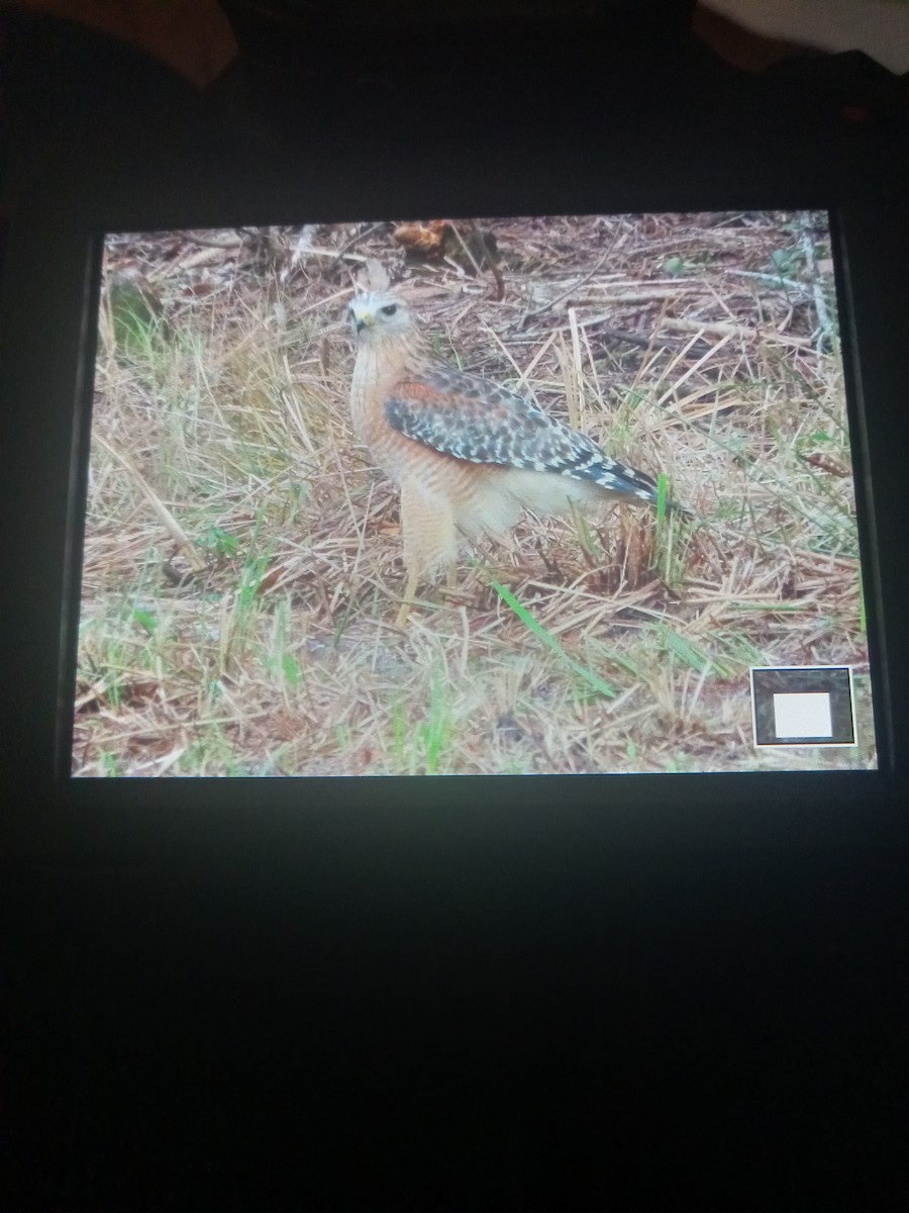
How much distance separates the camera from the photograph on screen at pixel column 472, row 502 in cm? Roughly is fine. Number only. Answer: 9
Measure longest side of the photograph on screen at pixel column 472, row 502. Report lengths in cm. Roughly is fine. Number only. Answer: 6
